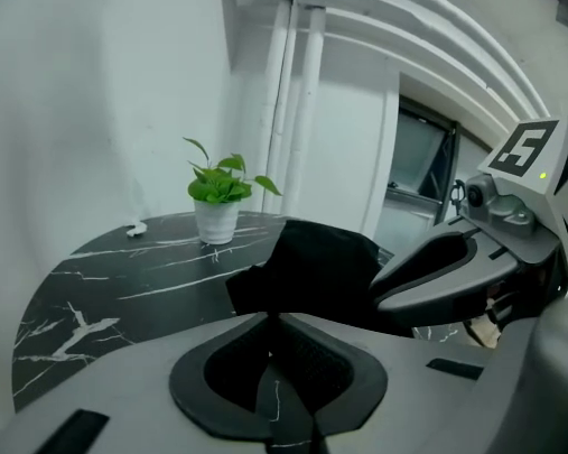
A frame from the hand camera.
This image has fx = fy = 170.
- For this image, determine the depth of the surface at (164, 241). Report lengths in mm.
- About 326 mm
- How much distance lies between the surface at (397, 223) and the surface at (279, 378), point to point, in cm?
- About 174.9 cm
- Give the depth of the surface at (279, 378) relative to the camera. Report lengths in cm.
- About 12.1 cm
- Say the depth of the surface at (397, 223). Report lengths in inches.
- About 58.3 in
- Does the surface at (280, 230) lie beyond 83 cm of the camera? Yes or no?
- No
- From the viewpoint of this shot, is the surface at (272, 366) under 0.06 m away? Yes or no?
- No
